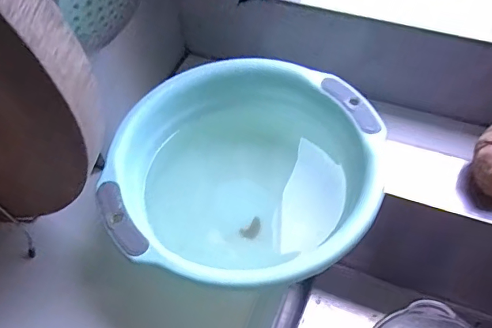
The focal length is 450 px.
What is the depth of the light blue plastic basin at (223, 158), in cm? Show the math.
Edges: (98, 180), (385, 180)
Real size ~ 29.7 cm
Size in the image = 385 - 98 = 287 px
Distance = focal length * real size / size in the image = 450 * 29.7 / 287 = 46.6 cm
